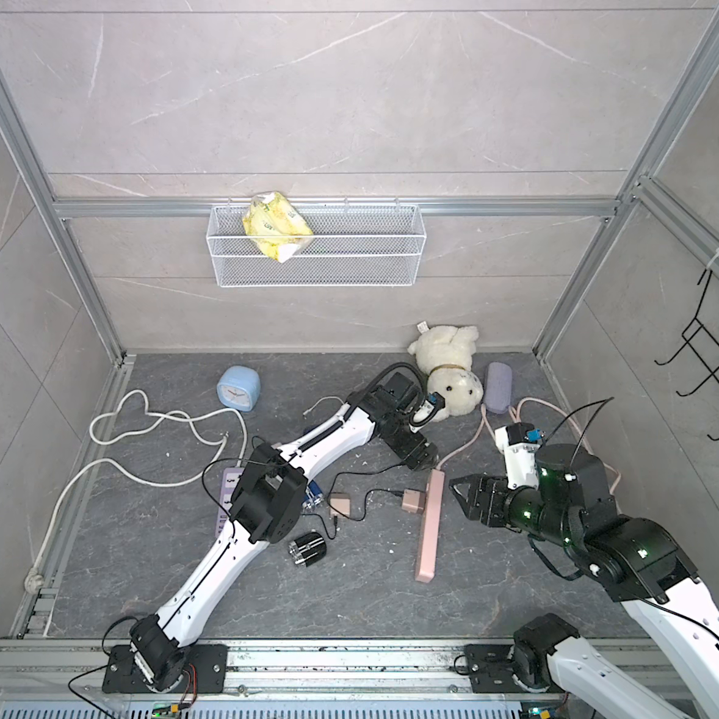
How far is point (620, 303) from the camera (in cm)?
97.8
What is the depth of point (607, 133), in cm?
84.4
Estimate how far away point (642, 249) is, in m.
0.91
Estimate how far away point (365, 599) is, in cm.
82.9
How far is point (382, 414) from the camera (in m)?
0.76
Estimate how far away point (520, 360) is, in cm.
122.7
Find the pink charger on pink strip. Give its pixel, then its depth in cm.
(411, 503), 92.6 cm
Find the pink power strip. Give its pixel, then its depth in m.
(434, 521), 0.885 m
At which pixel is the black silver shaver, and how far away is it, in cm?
(309, 549), 85.5 cm
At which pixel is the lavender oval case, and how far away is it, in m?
(498, 373), 1.150 m
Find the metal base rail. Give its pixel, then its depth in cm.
(13, 688), 73.8 cm
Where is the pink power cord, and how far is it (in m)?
(534, 399), 1.105 m
